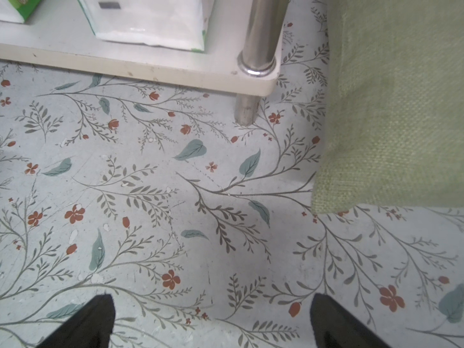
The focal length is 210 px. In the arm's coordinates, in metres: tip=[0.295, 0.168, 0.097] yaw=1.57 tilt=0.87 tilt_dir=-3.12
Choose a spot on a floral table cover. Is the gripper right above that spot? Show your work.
Floral table cover: at (135, 199)
Where the gripper would land: (215, 298)
Offset right in the image ≈ -0.076 m
Offset up in the image ≈ 0.079 m
Image right, in the arm's axes = (cos(yaw), sin(yaw)) = (cos(1.57), sin(1.57)) = (0.001, 1.000)
Image up, in the arm's axes = (-sin(yaw), cos(yaw)) = (-1.000, 0.001)
Move = offset right * image right + offset up * image up = -0.076 * (0.001, 1.000) + 0.079 * (-1.000, 0.001) = (-0.079, -0.076) m
New position = tip + move = (0.295, 0.168) + (-0.079, -0.076) = (0.216, 0.092) m
Length of the move = sqrt((-0.079)^2 + (-0.076)^2) = 0.110 m
Lined up (within 0.02 m)? 0.110 >= 0.02, so no
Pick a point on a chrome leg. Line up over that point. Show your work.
Chrome leg: at (247, 102)
Where the gripper would land: (215, 298)
Offset right in the image ≈ 0.031 m
Offset up in the image ≈ 0.158 m
Image right, in the arm's axes = (cos(yaw), sin(yaw)) = (cos(1.57), sin(1.57)) = (0.001, 1.000)
Image up, in the arm's axes = (-sin(yaw), cos(yaw)) = (-1.000, 0.001)
Move = offset right * image right + offset up * image up = 0.031 * (0.001, 1.000) + 0.158 * (-1.000, 0.001) = (-0.158, 0.031) m
New position = tip + move = (0.295, 0.168) + (-0.158, 0.031) = (0.137, 0.199) m
Length of the move = sqrt((-0.158)^2 + 0.031^2) = 0.161 m
Lined up before the move (within 0.02 m)? 0.161 >= 0.02, so no
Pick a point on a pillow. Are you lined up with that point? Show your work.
Pillow: at (423, 118)
Where the gripper would land: (215, 298)
Offset right in the image ≈ 0.114 m
Offset up in the image ≈ 0.088 m
Image right, in the arm's axes = (cos(yaw), sin(yaw)) = (cos(1.57), sin(1.57)) = (0.001, 1.000)
Image up, in the arm's axes = (-sin(yaw), cos(yaw)) = (-1.000, 0.001)
Move = offset right * image right + offset up * image up = 0.114 * (0.001, 1.000) + 0.088 * (-1.000, 0.001) = (-0.088, 0.114) m
New position = tip + move = (0.295, 0.168) + (-0.088, 0.114) = (0.207, 0.282) m
Length of the move = sqrt((-0.088)^2 + 0.114^2) = 0.144 m
Lined up (within 0.02 m)? 0.144 >= 0.02, so no
